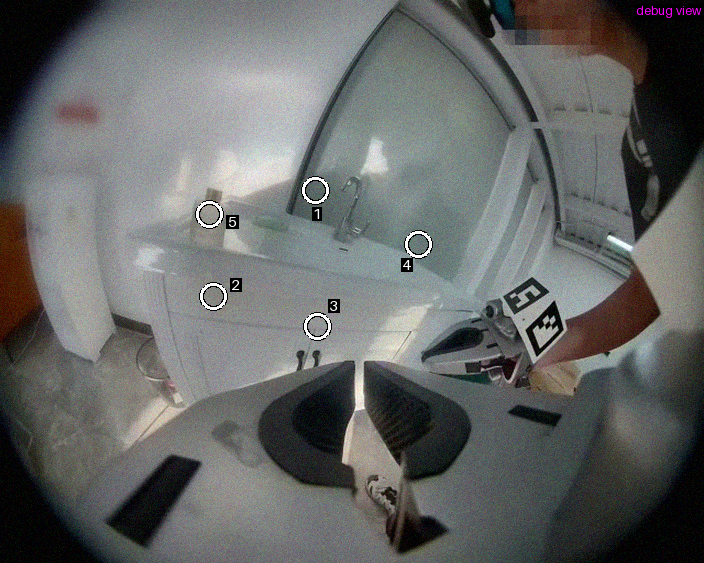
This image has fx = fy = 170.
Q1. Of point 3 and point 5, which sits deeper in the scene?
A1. point 3

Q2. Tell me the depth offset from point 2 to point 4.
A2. 0.89 meters

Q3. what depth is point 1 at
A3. 0.74 meters

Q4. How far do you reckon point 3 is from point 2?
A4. 0.20 meters

